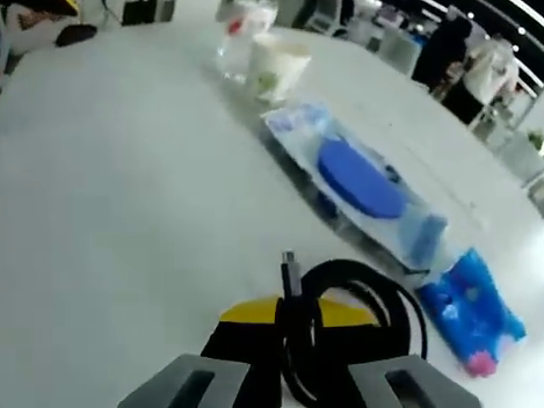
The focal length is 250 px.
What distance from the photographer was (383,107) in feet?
1.37

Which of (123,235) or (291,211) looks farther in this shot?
(291,211)

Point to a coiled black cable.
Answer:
(352, 319)

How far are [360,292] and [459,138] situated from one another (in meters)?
0.62

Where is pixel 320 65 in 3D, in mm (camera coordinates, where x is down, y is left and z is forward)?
(-301, -100, 467)

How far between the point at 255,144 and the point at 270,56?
0.09 meters

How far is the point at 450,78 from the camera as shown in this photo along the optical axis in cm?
177.9

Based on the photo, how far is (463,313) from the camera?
0.15 m

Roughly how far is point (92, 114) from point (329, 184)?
0.26 metres

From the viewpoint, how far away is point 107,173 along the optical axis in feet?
0.54

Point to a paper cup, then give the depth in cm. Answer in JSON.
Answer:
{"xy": [277, 65], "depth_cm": 22.0}

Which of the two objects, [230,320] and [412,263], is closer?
[230,320]

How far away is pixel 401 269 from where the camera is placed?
186 mm

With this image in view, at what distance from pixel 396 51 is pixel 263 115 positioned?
233.5 centimetres

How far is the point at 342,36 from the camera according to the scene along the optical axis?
2.19 meters

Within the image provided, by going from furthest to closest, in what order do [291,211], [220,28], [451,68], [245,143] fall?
[451,68], [220,28], [245,143], [291,211]

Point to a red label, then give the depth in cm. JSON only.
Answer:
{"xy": [237, 23], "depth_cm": 24.4}

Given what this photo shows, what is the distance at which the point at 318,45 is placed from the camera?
0.60m

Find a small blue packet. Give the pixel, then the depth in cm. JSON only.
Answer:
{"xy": [474, 306], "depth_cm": 15.4}

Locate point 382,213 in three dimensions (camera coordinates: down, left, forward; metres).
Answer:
(0.010, -0.099, 0.207)

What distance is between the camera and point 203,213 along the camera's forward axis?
170 millimetres
